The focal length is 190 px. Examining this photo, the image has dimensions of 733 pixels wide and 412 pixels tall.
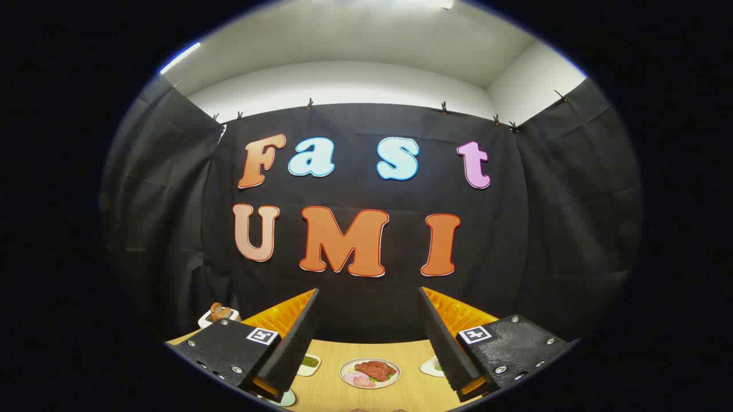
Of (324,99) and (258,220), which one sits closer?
(258,220)

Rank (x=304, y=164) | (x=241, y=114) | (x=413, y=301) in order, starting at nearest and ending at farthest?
(x=413, y=301)
(x=304, y=164)
(x=241, y=114)

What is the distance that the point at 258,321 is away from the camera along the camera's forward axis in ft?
0.255

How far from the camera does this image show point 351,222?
0.744m

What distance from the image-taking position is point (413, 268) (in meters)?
0.730

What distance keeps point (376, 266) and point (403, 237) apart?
17.1 cm

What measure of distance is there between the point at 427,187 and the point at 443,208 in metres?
0.118

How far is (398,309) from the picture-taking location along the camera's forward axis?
711 millimetres

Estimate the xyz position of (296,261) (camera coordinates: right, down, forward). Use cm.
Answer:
(-32.0, 23.5, 73.9)

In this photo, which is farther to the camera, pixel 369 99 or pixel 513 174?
pixel 369 99

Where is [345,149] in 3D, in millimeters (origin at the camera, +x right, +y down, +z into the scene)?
(-119, -328, 791)

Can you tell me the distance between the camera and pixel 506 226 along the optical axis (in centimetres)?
72.3

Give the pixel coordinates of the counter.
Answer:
(412, 355)

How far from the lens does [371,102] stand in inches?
37.40

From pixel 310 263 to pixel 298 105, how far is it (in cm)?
108.5

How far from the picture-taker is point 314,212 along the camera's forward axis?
749 millimetres

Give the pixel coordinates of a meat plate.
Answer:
(369, 373)

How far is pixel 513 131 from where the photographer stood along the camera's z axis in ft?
2.763

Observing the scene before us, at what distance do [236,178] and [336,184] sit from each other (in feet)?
1.868
